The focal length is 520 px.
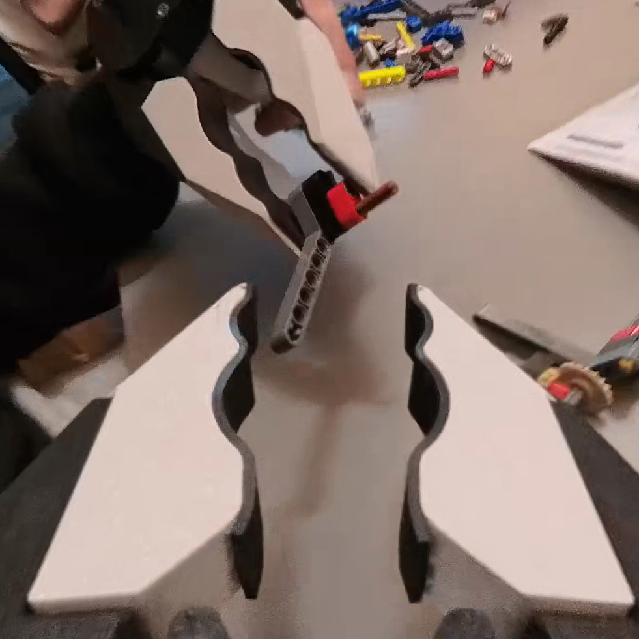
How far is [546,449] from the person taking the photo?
81mm

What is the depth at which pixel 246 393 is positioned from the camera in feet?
0.36

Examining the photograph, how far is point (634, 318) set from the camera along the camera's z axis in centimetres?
20.3

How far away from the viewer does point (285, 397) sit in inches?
9.43

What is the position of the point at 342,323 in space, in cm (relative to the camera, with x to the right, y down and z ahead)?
(1.2, 0.3, 25.6)

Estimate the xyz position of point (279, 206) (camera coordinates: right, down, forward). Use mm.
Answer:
(-14, -41, 195)

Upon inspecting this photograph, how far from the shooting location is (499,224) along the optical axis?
10.30 inches

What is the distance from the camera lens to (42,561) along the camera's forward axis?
0.07 metres

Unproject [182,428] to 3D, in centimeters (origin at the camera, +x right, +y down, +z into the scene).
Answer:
(-2.2, 1.8, 8.6)

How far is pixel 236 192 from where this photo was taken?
198 mm

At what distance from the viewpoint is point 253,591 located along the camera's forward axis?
17.5 centimetres

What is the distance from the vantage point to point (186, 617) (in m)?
0.06

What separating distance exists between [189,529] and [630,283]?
21.0 centimetres
